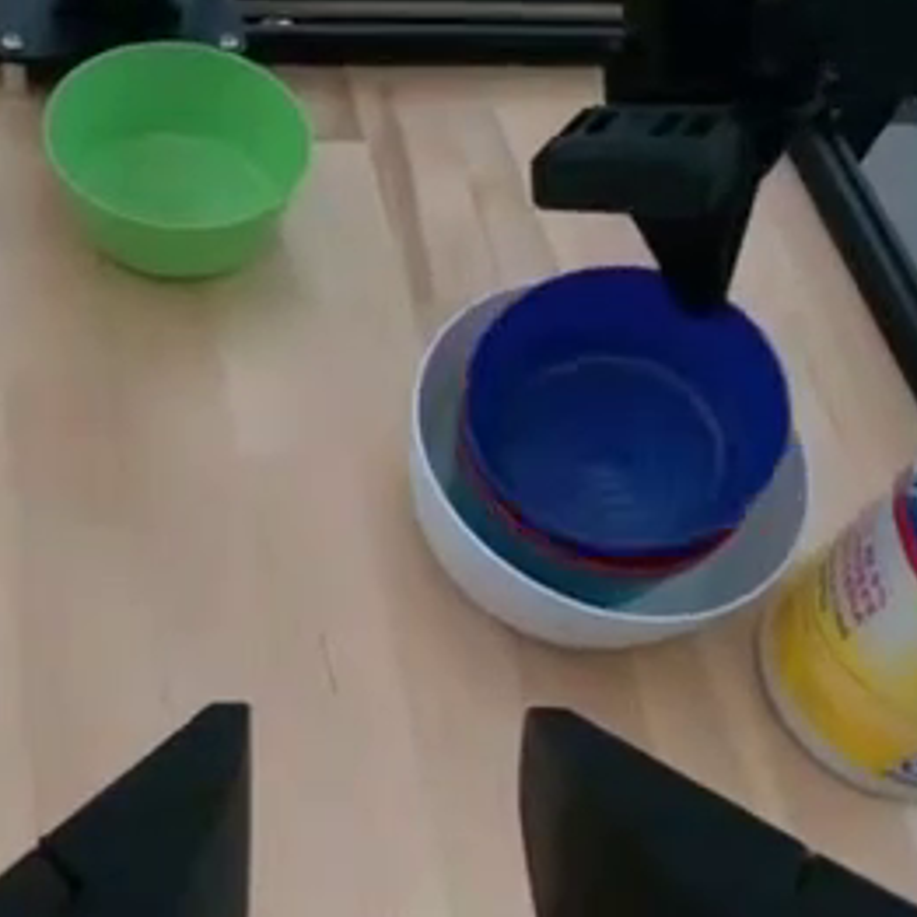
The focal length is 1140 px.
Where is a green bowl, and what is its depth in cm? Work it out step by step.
Pixel: (176, 131)
Edge pixels: (50, 161), (309, 161)
Size in the image = 309 - 50 = 259 px
Real size ~ 11.7 cm
Depth = focal length * real size / size in the image = 1140 * 11.7 / 259 = 51.5 cm
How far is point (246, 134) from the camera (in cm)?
55.1
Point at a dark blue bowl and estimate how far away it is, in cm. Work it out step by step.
Pixel: (628, 390)
Edge pixels: (488, 336), (761, 492)
Size in the image = sqrt((761 - 488)**2 + (492 - 336)**2) = 314 px
Real size ~ 11.9 cm
Depth = focal length * real size / size in the image = 1140 * 11.9 / 314 = 43.2 cm
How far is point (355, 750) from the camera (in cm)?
42.3
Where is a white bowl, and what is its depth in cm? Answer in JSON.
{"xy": [736, 572], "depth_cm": 42.8}
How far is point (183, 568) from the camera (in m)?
0.45
